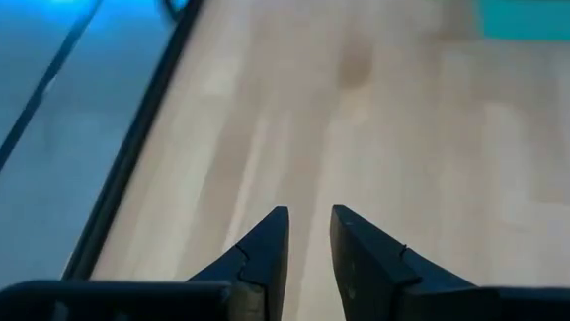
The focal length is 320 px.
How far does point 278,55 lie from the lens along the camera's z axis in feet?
1.592

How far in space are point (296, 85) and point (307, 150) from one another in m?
0.106

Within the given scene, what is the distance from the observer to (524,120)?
40.4 cm

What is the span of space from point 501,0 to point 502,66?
0.287 ft

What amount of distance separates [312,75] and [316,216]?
0.684 feet

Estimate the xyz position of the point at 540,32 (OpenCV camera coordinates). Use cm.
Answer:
(35.6, -17.9, 44.7)

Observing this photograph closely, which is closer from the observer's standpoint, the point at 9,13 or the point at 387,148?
the point at 387,148

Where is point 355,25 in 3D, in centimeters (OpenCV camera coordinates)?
(10.9, -21.0, 49.9)

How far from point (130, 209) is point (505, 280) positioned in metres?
0.431

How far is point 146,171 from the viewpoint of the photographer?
0.418 metres

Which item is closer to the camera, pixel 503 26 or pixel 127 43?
pixel 503 26

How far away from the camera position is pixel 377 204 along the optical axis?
37.3 centimetres

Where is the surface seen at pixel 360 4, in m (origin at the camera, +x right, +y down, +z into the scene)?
(0.121, -0.252, 0.518)

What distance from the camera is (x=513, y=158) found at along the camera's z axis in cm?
38.3

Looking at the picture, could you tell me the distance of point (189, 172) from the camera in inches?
16.26

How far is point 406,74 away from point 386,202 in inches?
7.60

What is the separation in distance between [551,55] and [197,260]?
54.1 cm

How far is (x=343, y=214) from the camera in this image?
0.094 metres

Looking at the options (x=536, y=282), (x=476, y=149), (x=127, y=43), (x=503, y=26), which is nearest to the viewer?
(x=536, y=282)

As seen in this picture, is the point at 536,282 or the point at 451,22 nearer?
the point at 536,282

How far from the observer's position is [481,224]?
35.4 centimetres

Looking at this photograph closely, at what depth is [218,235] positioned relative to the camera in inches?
14.71

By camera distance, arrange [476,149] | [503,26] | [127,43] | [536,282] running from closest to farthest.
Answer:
[536,282] < [476,149] < [503,26] < [127,43]
